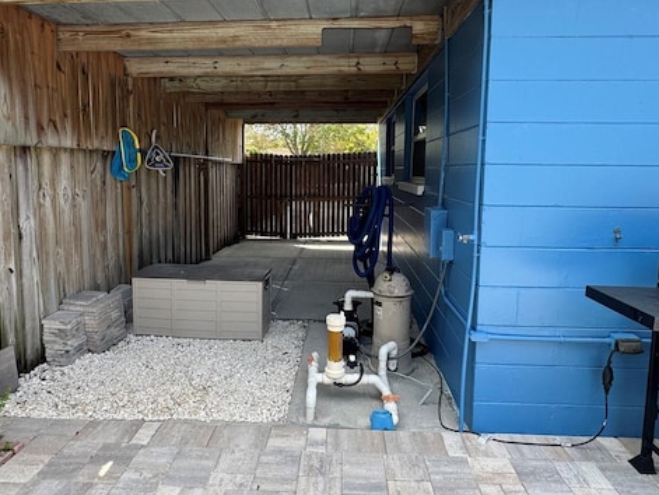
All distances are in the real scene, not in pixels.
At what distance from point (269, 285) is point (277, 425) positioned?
1.73 meters

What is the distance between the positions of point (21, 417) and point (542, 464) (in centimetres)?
289

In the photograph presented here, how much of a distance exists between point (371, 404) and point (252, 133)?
19334 mm

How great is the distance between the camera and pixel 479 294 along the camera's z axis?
2435mm

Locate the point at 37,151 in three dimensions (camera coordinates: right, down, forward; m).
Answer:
(-2.11, -0.70, 3.05)

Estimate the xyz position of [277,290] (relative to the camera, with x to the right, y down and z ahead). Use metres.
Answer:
(-0.65, 0.52, 5.49)

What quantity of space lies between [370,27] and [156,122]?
302 centimetres

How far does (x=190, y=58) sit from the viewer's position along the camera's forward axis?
13.1 feet

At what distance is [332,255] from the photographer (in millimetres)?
7957

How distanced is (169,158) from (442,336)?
147 inches

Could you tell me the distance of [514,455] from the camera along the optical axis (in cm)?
237

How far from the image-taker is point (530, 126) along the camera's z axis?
7.35 ft

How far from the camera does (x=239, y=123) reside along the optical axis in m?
9.29

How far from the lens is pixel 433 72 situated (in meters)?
3.48

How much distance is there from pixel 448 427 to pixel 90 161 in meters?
3.45

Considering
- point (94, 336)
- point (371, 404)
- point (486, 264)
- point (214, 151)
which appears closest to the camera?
point (486, 264)

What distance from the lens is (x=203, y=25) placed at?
3112 millimetres

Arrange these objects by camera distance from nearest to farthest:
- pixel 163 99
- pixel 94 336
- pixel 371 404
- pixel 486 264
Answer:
pixel 486 264 → pixel 371 404 → pixel 94 336 → pixel 163 99

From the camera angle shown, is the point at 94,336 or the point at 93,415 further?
the point at 94,336

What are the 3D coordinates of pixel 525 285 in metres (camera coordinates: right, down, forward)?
(1.06, 0.20, 2.41)

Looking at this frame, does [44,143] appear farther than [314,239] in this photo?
No

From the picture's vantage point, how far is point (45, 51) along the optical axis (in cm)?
308
